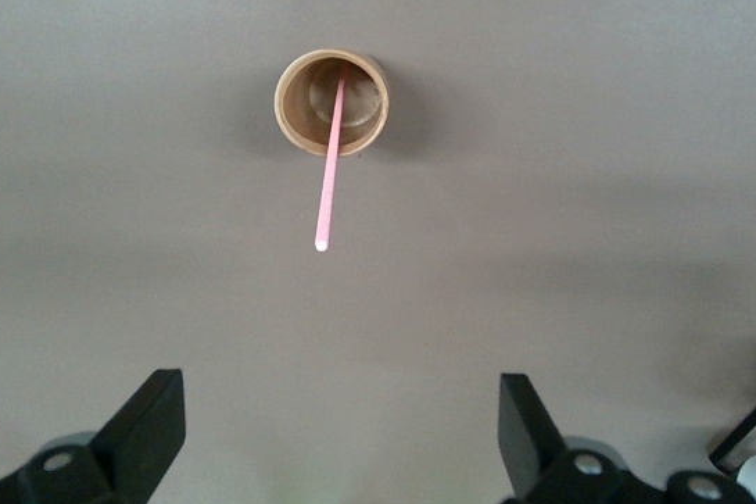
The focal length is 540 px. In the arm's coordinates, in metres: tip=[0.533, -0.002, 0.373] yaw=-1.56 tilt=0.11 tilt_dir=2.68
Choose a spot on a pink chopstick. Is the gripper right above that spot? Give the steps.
Pink chopstick: at (325, 218)
Going straight down, the gripper lands at: (386, 167)
Offset right in the picture ≈ -0.035 m
Offset up in the picture ≈ -0.002 m
Picture right, in the arm's axes = (cos(yaw), sin(yaw)) = (cos(-1.56), sin(-1.56)) = (0.011, -1.000)
Picture up, in the arm's axes = (-sin(yaw), cos(yaw)) = (1.000, 0.011)
Move = offset right × picture right + offset up × picture up = -0.035 × (0.011, -1.000) + (-0.002) × (1.000, 0.011) = (-0.002, 0.035) m
Goal = tip + move = (0.533, -0.002) + (-0.002, 0.035) = (0.531, 0.033) m
Distance to move = √((-0.002)² + 0.035²) = 0.035 m
Lined up (within 0.02 m)? 0.035 ≥ 0.02, so no
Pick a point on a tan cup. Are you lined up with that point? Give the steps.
Tan cup: at (303, 118)
Going straight down, the gripper lands at: (386, 167)
Offset right in the picture ≈ -0.066 m
Offset up in the picture ≈ 0.055 m
Picture right, in the arm's axes = (cos(yaw), sin(yaw)) = (cos(-1.56), sin(-1.56)) = (0.011, -1.000)
Picture up, in the arm's axes = (-sin(yaw), cos(yaw)) = (1.000, 0.011)
Move = offset right × picture right + offset up × picture up = -0.066 × (0.011, -1.000) + 0.055 × (1.000, 0.011) = (0.054, 0.067) m
Goal = tip + move = (0.533, -0.002) + (0.054, 0.067) = (0.587, 0.065) m
Distance to move = √(0.054² + 0.067²) = 0.086 m
Lined up (within 0.02 m)? 0.086 ≥ 0.02, so no
